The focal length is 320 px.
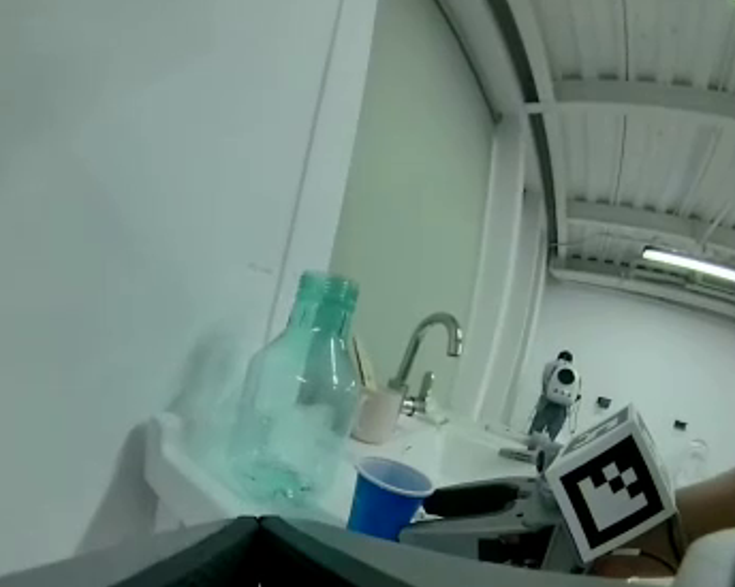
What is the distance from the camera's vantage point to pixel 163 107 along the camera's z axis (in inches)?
10.84

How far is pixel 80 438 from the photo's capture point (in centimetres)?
20.5

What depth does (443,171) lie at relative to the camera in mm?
1306

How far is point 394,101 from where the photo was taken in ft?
3.04

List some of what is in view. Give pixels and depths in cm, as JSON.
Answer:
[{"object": "cup", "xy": [385, 496], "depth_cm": 23.9}]

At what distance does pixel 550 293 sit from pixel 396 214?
4.16m

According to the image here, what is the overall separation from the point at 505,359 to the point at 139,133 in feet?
9.87

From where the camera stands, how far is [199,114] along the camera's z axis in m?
0.31

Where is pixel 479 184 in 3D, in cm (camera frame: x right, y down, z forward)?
(62.0, -59.2, 183.8)

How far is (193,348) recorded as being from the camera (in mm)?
319

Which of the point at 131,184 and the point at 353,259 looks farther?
the point at 353,259

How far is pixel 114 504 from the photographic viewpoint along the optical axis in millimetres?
229

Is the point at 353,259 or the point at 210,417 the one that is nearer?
the point at 210,417

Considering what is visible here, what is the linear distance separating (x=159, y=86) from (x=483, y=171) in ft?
6.29

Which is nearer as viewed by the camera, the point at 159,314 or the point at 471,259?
the point at 159,314

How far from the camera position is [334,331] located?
1.051 ft

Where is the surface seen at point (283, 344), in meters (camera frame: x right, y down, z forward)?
(-0.080, 0.049, 0.305)

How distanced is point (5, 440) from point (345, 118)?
2.034 ft
